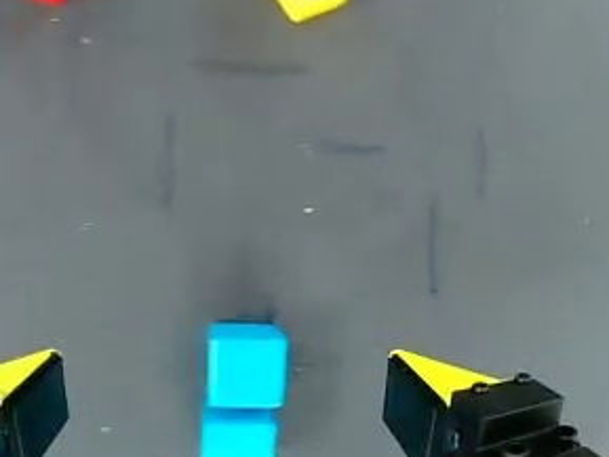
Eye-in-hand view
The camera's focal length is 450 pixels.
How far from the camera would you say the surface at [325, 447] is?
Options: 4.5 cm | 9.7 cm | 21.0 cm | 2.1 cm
21.0 cm
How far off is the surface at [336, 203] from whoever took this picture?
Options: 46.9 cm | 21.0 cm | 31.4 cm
21.0 cm
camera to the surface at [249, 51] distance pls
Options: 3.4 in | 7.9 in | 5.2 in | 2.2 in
7.9 in
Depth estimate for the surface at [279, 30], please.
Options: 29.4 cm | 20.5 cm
20.5 cm
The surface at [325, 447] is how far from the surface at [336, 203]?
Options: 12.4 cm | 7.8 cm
12.4 cm
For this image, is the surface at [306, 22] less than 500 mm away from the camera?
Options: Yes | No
Yes
